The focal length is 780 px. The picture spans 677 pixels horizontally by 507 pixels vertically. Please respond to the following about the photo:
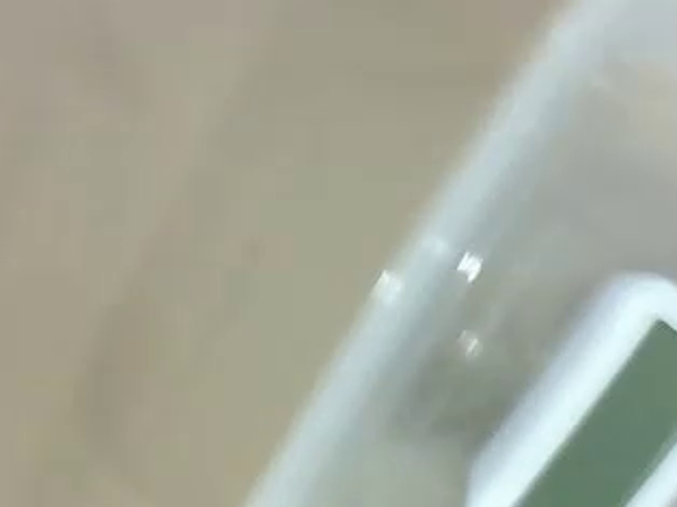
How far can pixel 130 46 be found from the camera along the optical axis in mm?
368

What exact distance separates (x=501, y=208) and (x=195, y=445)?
189mm

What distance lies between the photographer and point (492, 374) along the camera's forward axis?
0.358m

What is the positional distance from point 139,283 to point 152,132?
74 millimetres

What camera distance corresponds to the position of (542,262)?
0.351 m

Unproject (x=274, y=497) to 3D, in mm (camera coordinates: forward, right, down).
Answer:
(278, -24, 89)

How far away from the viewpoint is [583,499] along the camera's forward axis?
30.6cm

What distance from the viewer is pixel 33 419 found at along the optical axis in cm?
39.3

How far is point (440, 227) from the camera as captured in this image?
0.258 metres

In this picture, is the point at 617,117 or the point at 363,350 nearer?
the point at 363,350

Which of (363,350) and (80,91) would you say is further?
(80,91)

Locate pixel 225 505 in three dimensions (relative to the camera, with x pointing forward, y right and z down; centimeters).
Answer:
(38.1, -5.8, 12.7)

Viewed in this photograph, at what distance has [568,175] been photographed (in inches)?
13.64

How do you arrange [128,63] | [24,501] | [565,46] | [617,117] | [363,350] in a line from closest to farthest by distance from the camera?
[565,46]
[363,350]
[617,117]
[128,63]
[24,501]

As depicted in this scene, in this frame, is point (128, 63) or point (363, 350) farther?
point (128, 63)

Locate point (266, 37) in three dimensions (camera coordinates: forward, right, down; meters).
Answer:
(0.360, -0.034, -0.101)

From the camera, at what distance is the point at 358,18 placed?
1.159 ft

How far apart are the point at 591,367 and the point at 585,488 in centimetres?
5.2

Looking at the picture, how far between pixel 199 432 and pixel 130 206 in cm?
11.7

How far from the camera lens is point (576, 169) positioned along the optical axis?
346mm

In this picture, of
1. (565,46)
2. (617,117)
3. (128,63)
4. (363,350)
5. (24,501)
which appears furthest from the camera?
(24,501)

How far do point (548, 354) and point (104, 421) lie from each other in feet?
0.737

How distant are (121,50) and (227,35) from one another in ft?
0.177
